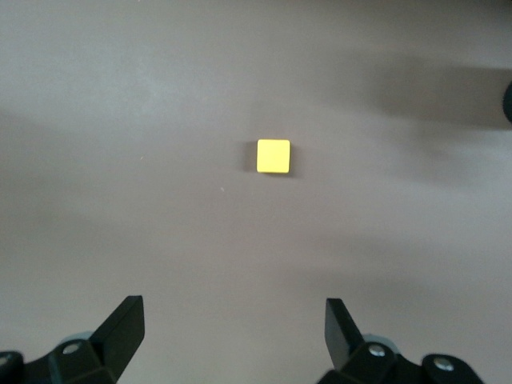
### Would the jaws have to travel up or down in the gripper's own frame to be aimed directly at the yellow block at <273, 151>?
You'd move up.

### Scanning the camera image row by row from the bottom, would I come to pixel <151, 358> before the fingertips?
Yes.

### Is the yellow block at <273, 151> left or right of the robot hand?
Looks like right.

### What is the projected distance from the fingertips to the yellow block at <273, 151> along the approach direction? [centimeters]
That'd be 32.5 cm.

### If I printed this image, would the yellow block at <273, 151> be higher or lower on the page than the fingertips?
The yellow block at <273, 151> is higher in the image.

